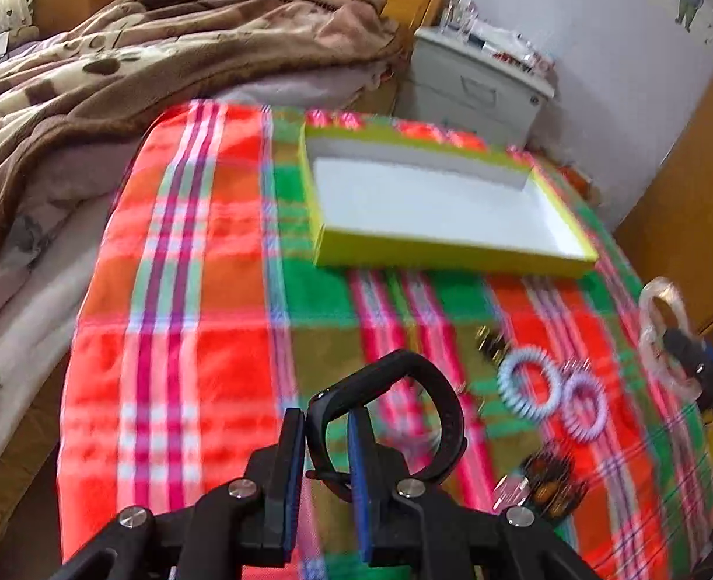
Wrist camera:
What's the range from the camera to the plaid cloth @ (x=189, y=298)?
~198 millimeters
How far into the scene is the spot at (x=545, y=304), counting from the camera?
~283 millimeters
